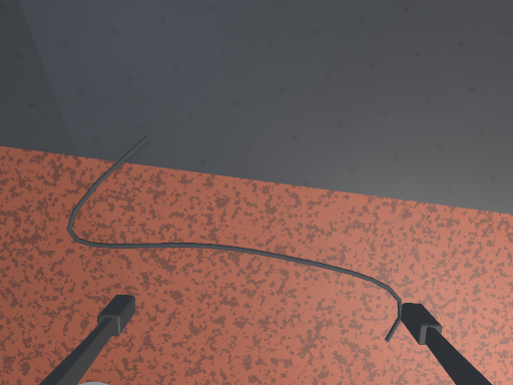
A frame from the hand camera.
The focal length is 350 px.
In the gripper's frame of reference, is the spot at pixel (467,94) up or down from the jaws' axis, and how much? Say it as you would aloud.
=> ten centimetres up
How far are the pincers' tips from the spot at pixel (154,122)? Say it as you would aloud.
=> seventeen centimetres
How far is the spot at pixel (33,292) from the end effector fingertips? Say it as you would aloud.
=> twenty-one centimetres
